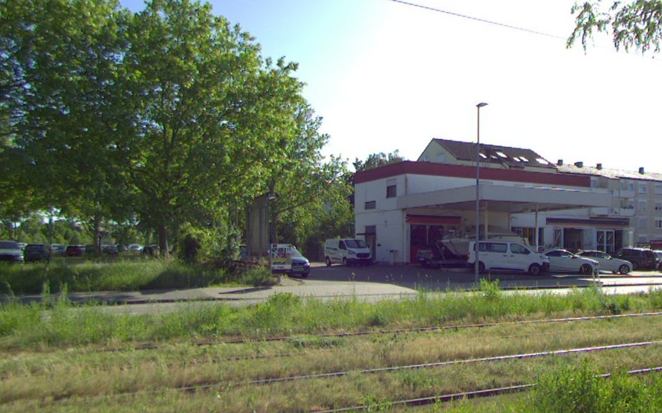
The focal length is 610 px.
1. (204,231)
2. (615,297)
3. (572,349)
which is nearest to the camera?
(572,349)

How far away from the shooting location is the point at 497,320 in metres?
10.7

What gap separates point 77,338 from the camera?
8664mm

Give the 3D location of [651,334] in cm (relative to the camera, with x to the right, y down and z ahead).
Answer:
(489, 186, 877)

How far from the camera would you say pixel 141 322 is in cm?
1038

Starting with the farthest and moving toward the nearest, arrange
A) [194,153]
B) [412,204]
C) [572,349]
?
[412,204]
[194,153]
[572,349]

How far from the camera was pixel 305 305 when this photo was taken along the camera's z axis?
1191cm

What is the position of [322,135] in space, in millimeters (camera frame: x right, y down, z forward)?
(-908, -7880, 72081)

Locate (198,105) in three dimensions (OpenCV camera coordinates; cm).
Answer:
(-719, -532, 3477)

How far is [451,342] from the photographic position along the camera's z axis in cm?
810

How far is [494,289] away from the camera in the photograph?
14.1 m

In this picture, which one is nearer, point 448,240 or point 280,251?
point 280,251

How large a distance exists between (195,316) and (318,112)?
61.6 m

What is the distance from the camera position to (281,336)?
914 cm

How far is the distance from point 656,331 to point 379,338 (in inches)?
186

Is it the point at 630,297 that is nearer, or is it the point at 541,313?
the point at 541,313

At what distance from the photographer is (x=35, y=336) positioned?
9.13 m

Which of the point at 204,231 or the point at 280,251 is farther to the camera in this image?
the point at 204,231

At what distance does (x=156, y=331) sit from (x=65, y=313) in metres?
1.57

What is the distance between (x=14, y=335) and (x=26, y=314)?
3.98ft

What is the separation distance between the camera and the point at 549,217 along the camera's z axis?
4902 cm

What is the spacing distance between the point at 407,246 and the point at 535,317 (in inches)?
1287

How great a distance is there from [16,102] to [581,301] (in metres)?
27.0
